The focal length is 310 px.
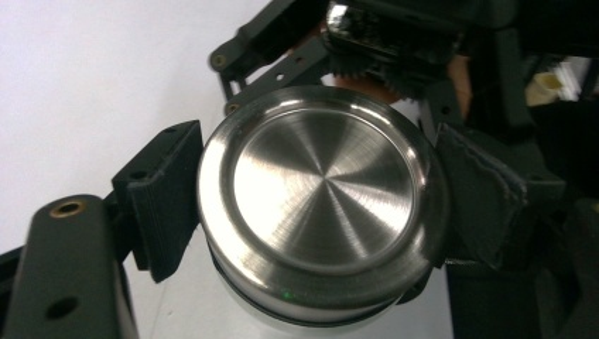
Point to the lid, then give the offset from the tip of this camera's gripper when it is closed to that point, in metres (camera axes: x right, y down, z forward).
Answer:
(321, 191), offset (0.001, 0.011, -0.024)

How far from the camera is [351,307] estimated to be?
73 mm

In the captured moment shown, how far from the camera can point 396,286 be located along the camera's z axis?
7.3 cm

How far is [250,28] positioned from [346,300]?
11.3cm

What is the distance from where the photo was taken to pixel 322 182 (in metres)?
0.085

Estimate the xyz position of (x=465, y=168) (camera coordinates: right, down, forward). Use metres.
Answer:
(0.046, 0.000, 0.085)

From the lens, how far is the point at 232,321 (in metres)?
0.206

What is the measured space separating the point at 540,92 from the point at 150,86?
1.250 metres

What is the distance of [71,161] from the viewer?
0.262m

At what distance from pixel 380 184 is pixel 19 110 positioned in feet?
1.173

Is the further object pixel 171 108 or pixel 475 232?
pixel 171 108

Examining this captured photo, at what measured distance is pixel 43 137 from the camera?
274mm

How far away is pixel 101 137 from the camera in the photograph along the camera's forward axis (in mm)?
275

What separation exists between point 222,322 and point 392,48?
0.194 meters

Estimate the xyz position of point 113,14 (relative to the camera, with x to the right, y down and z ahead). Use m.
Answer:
(-0.221, -0.184, 0.360)

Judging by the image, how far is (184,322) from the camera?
204mm

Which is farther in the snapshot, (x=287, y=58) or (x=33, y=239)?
(x=287, y=58)

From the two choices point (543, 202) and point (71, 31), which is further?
point (71, 31)
